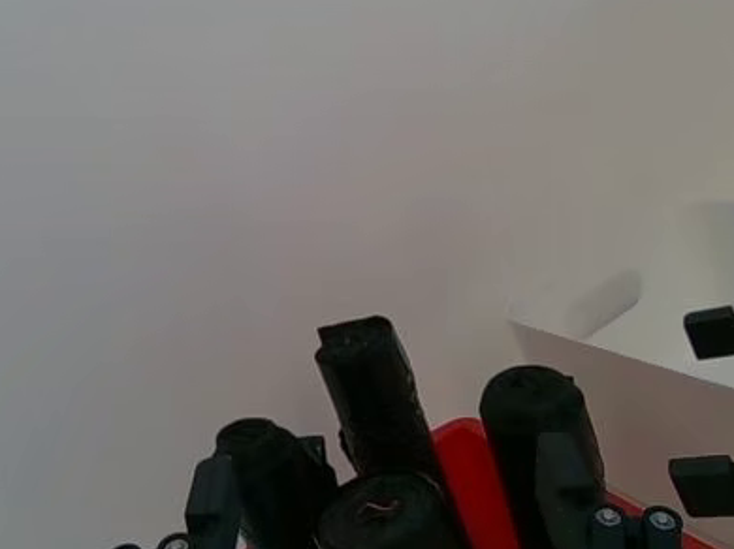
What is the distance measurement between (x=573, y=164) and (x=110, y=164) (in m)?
0.36

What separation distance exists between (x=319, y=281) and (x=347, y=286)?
0.86 inches

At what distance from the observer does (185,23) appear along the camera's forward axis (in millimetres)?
424

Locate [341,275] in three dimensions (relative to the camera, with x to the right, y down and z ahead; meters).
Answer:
(-0.017, 0.000, 0.502)

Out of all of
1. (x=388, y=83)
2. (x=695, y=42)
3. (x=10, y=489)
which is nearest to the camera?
(x=10, y=489)

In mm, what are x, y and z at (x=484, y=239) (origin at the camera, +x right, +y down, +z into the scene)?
(88, -27, 557)

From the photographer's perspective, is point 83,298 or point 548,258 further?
point 548,258

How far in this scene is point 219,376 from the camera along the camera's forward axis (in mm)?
471

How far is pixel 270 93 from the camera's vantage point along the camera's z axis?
1.497 feet

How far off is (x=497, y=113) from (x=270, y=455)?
326mm

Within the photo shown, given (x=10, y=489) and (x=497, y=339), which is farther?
(x=497, y=339)

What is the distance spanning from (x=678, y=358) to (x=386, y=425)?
28.5 cm

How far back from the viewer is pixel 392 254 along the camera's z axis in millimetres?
519

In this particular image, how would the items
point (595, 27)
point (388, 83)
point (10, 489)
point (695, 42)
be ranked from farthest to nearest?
point (695, 42) → point (595, 27) → point (388, 83) → point (10, 489)

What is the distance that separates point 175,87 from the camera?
42.7cm

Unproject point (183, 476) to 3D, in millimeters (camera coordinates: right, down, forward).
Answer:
(-115, 126, 472)

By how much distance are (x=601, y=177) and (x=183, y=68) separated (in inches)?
13.85

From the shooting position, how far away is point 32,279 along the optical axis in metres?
0.41

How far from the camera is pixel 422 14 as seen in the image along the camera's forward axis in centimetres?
49.8

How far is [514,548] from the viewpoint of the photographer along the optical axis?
1.438 ft

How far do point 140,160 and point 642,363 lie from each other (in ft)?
0.97

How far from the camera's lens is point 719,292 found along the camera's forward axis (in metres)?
0.55
